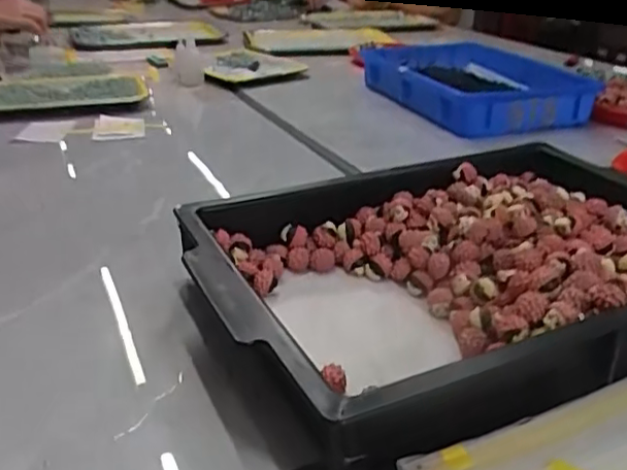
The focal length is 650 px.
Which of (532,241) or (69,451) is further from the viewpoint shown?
(532,241)

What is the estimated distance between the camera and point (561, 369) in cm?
35.6

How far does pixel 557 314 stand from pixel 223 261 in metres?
0.21

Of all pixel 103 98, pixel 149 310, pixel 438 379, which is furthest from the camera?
pixel 103 98

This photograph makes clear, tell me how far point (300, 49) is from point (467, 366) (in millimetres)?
1503

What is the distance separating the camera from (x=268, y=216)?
53.1cm

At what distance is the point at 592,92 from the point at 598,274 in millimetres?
590

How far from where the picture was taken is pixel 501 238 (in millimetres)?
519

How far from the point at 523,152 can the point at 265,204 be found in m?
0.30

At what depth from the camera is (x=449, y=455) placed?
0.34 meters

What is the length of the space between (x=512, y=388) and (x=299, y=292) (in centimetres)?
20.7

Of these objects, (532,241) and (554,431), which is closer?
(554,431)

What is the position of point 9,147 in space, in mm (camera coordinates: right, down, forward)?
(-409, -117, 871)

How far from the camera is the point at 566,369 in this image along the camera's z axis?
359mm

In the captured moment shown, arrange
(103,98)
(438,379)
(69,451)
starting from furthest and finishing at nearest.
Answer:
(103,98) → (69,451) → (438,379)

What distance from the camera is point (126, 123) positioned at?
36.23 inches

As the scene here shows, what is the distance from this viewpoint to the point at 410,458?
32.9 cm

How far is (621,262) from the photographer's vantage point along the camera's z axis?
470 millimetres

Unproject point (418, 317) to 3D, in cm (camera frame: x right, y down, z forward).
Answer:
(7.8, 6.2, 48.2)

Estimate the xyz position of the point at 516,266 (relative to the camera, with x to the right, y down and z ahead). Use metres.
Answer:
(0.152, 0.024, 0.486)

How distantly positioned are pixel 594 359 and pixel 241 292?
211 mm

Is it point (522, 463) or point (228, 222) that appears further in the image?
point (228, 222)

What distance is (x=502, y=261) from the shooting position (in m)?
0.50
